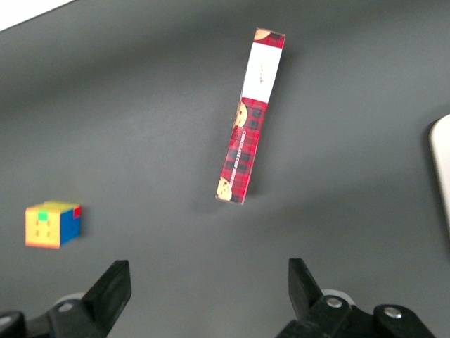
How wide must the gripper open to fit around the cookie box @ column 249, row 120? roughly 1.5 in
Tell me how long the cookie box @ column 249, row 120 is, end to end. roughly 9.4 in
